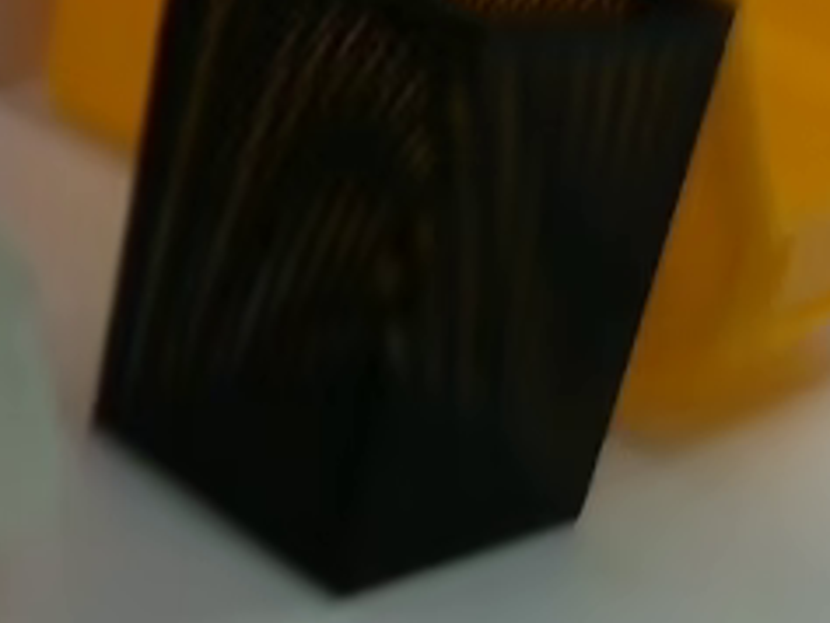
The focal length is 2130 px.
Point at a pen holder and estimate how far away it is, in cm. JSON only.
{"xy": [429, 99], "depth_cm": 34.1}
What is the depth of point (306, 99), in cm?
35.7
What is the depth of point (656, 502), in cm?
45.9
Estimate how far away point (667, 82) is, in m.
0.375
